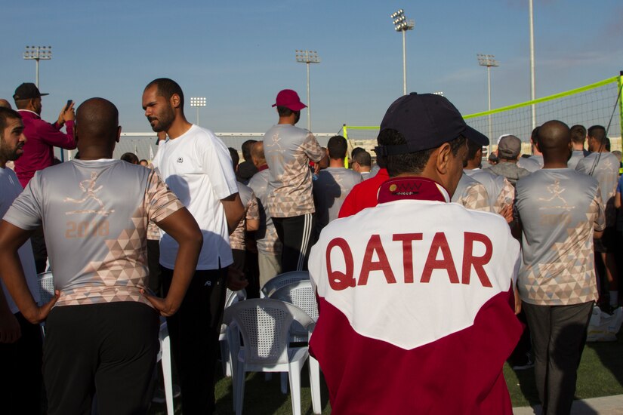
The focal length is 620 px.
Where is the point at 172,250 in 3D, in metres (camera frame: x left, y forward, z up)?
(0.93, 4.14, -0.29)

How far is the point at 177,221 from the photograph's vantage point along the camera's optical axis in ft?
10.5

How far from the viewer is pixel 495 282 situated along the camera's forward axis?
5.66 ft

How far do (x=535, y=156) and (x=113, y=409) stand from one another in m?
8.15

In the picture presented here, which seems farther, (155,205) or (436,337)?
(155,205)

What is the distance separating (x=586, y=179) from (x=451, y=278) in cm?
317

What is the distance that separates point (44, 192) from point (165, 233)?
1217mm

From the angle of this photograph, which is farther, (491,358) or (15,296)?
(15,296)

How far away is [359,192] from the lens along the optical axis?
11.4ft

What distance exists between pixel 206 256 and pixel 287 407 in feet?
6.12

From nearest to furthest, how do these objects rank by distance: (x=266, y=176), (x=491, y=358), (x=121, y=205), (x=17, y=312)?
(x=491, y=358) < (x=121, y=205) < (x=17, y=312) < (x=266, y=176)

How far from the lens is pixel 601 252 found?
334 inches

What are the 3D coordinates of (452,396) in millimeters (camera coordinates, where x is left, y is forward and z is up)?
(-392, 1714, -525)

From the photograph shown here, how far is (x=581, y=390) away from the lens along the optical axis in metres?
5.46

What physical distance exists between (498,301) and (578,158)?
783 cm

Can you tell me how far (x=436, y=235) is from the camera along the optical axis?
1.75 metres

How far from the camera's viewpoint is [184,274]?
3.27 meters

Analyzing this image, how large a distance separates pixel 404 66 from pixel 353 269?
3622 cm

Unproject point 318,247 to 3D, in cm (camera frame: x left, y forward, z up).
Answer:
(-2, 194, -13)

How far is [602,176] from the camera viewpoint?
7.92m

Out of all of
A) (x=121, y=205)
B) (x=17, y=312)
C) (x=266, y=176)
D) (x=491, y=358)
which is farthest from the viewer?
(x=266, y=176)

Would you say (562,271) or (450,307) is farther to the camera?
(562,271)

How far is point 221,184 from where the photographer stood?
408cm
